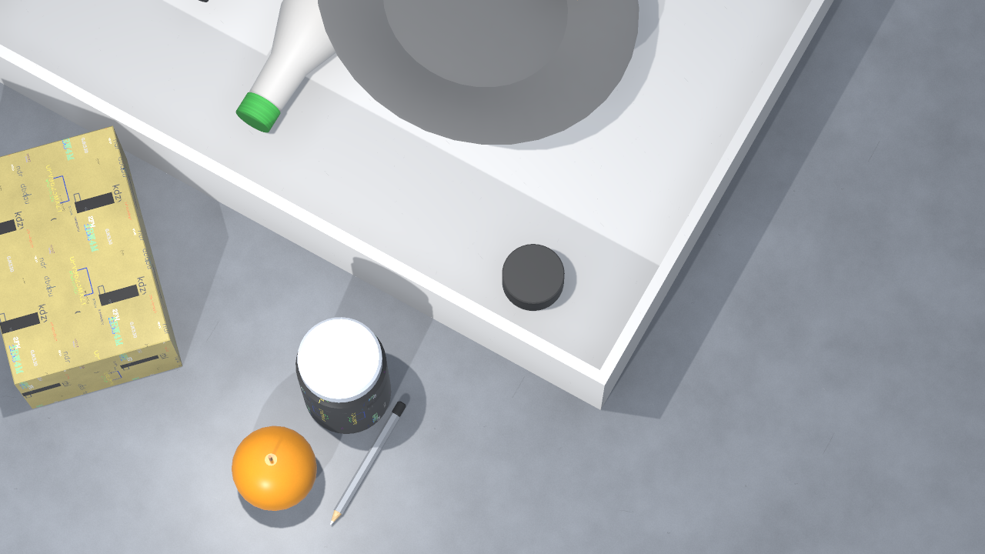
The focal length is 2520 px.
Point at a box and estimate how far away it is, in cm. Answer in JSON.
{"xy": [78, 272], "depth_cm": 186.5}
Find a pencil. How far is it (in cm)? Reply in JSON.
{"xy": [368, 460], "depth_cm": 189.5}
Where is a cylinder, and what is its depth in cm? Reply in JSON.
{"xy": [532, 277], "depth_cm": 191.8}
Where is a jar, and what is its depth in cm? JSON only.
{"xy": [343, 375], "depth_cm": 181.2}
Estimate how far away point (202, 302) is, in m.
1.938
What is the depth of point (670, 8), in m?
2.005
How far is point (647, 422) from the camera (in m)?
1.910
